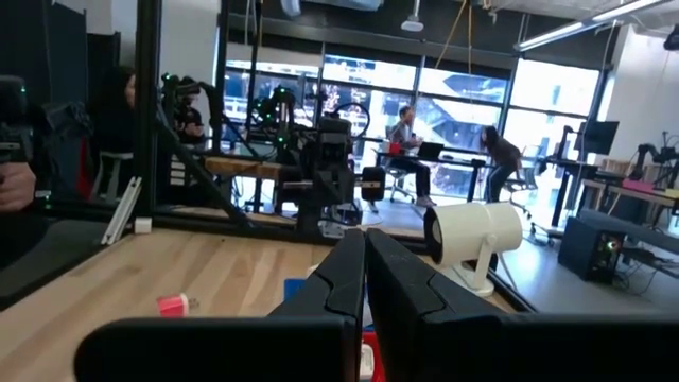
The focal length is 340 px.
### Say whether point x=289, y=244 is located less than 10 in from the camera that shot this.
no

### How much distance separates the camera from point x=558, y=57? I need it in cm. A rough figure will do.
425 cm

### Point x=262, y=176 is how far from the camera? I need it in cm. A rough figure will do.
172 cm

